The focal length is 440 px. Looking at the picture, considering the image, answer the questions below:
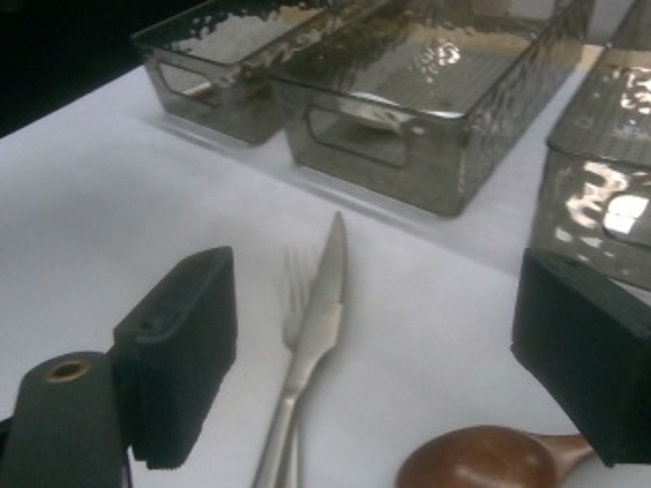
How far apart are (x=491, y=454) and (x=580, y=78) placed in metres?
0.353

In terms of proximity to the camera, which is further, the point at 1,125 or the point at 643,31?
the point at 1,125

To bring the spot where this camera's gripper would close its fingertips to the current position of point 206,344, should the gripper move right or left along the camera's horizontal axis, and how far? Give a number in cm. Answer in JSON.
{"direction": "left", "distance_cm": 3.2}

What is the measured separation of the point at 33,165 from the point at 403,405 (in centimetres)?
42.6

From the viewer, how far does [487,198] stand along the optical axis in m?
0.303

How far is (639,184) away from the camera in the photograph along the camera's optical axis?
196 millimetres

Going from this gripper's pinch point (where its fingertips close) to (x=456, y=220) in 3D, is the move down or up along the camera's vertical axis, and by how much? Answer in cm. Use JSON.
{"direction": "up", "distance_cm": 2.2}

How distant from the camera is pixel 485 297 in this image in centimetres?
24.9

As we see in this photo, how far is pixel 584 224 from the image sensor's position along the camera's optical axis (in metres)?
0.227

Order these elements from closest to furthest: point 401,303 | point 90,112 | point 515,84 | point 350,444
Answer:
1. point 350,444
2. point 401,303
3. point 515,84
4. point 90,112

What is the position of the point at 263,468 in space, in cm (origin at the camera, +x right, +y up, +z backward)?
(-2.8, -10.0, -19.7)

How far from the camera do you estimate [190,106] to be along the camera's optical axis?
425 mm

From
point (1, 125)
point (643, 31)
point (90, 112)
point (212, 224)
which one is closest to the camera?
point (212, 224)

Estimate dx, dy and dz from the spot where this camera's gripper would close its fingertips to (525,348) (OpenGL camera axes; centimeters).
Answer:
(3.2, -1.6, 1.8)

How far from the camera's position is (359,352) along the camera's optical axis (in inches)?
9.38

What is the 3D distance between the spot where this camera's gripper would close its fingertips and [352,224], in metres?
0.197

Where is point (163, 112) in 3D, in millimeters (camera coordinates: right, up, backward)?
(-172, 140, -474)

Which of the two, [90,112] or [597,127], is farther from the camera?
[90,112]

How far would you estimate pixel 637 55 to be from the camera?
37.7cm

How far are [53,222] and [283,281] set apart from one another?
21.9 cm

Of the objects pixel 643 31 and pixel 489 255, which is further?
pixel 643 31

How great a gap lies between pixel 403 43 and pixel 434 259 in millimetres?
266

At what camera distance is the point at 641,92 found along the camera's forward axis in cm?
35.9

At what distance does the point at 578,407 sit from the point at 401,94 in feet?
1.234

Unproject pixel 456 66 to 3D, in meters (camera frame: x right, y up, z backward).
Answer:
(0.131, 0.177, -0.436)

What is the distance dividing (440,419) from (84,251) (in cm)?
28.1

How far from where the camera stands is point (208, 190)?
0.364m
